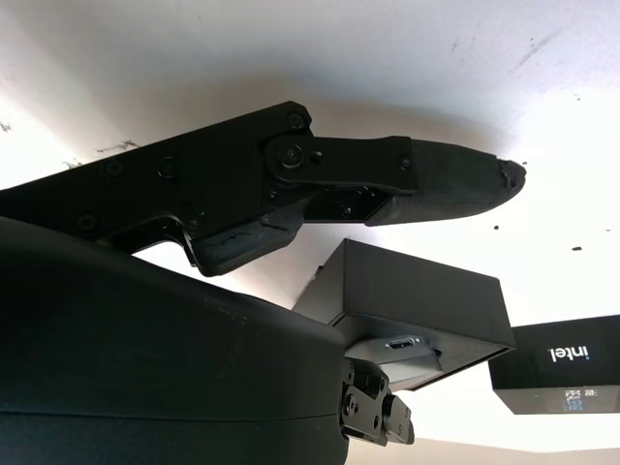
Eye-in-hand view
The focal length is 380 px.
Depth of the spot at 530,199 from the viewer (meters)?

around 0.144 m

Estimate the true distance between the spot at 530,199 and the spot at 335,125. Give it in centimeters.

around 8.1 cm

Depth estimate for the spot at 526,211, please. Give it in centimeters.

around 15.0 cm

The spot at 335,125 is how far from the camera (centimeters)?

around 12.5 cm

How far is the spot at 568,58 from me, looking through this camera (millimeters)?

around 100 mm

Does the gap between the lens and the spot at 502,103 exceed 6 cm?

yes

